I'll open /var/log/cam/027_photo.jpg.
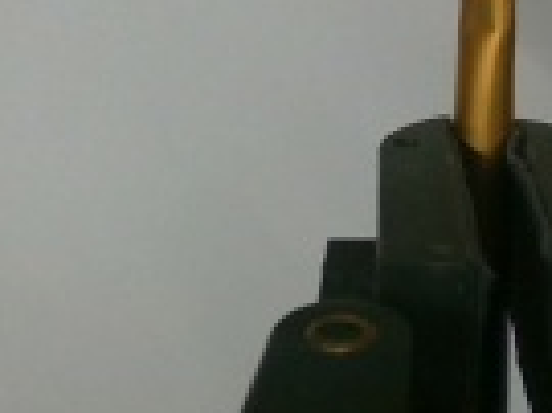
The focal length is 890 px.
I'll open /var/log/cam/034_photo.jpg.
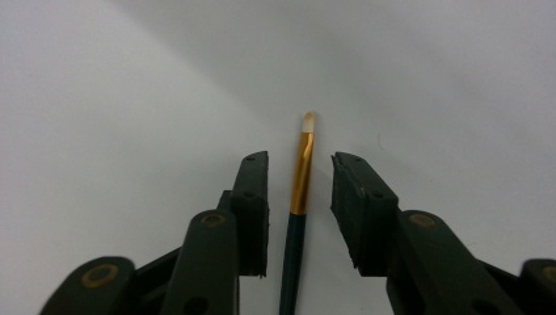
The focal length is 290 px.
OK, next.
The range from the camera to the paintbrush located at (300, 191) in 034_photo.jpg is 12.2 centimetres.
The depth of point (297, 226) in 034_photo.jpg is 12.5 centimetres.
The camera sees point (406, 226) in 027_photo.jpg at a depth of 8.0 centimetres.
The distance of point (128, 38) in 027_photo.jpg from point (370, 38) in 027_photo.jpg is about 5.6 centimetres.
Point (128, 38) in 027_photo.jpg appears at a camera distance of 20.8 centimetres.
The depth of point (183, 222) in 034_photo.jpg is 12.8 centimetres.
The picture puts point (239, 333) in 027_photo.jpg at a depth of 19.7 centimetres.
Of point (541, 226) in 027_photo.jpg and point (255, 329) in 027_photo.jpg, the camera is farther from point (255, 329) in 027_photo.jpg.
